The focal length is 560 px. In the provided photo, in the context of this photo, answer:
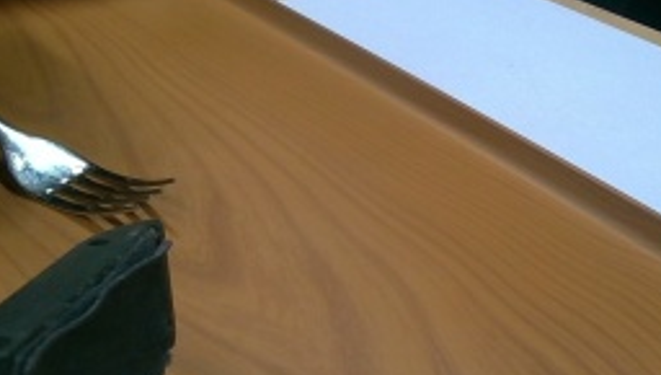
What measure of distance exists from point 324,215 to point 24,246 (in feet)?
0.312

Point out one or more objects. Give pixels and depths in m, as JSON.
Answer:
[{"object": "fork", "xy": [71, 179], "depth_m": 0.201}, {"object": "tray", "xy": [375, 244], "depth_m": 0.195}]

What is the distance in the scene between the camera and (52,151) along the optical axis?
0.666 ft

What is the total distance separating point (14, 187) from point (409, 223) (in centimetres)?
13.7

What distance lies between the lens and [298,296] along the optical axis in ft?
0.571

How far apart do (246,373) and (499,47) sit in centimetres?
27.8

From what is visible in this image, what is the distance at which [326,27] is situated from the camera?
31.5 centimetres

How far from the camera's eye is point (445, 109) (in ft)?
0.868

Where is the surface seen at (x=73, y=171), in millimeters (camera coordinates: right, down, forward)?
(-88, -5, 202)

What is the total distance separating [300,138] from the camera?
243 millimetres

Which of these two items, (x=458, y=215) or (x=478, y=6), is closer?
(x=458, y=215)

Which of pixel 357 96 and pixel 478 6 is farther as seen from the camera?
pixel 478 6

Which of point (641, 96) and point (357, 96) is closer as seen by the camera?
point (357, 96)

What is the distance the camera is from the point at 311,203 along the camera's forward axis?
209 mm

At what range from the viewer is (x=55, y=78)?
0.845 feet

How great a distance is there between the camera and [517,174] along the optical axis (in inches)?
9.34

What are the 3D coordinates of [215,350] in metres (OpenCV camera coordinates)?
(-0.031, 0.045, 0.156)

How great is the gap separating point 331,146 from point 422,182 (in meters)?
0.042
